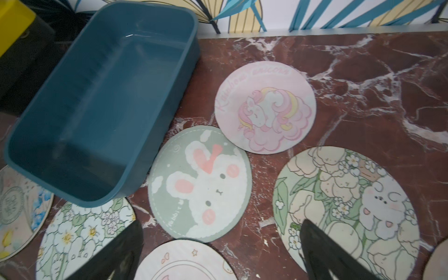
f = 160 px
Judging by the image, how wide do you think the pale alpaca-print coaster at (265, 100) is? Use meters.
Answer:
0.180 m.
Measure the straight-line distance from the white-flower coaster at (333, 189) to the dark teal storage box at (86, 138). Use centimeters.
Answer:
45.5 cm.
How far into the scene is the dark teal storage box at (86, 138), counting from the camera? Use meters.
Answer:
0.320 m.
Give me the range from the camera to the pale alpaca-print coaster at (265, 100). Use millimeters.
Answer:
295 mm.
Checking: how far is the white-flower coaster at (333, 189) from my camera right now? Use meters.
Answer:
0.234 m.
